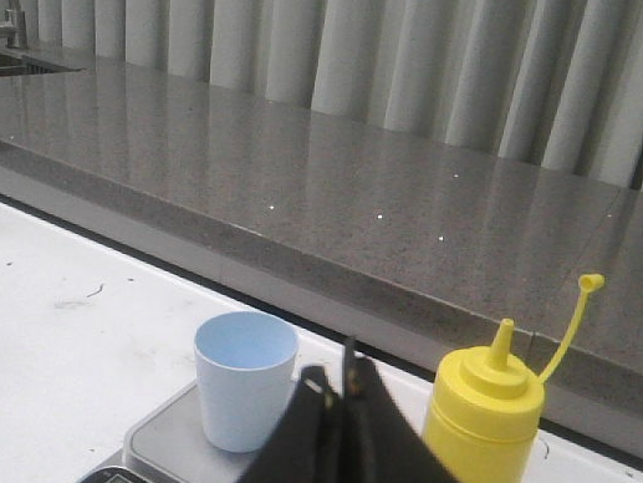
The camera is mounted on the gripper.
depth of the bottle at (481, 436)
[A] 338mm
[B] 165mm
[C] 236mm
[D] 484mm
A

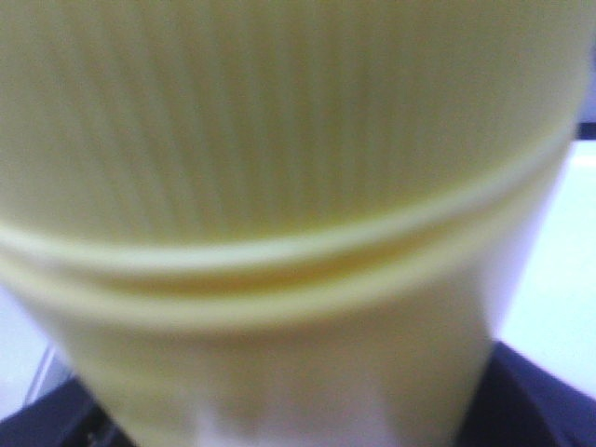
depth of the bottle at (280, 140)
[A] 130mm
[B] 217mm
A

